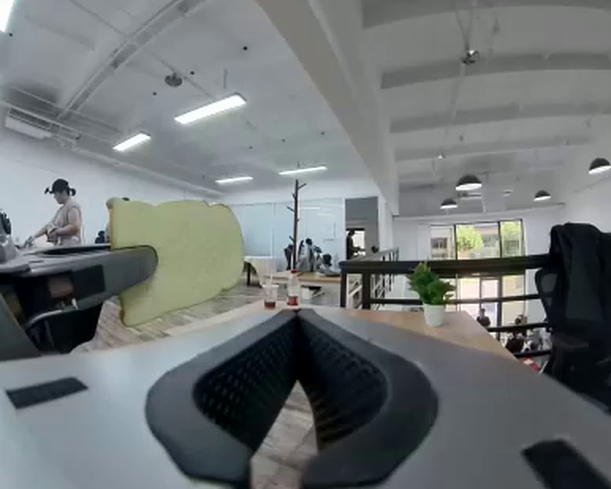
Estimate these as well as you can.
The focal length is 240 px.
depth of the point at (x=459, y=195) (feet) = 22.8
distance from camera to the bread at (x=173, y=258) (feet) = 0.7
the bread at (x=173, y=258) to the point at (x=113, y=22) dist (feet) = 11.3
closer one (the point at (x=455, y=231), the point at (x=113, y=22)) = point at (x=113, y=22)
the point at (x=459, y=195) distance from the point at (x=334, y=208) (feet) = 14.0
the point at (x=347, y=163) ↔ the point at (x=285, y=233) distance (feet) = 8.7
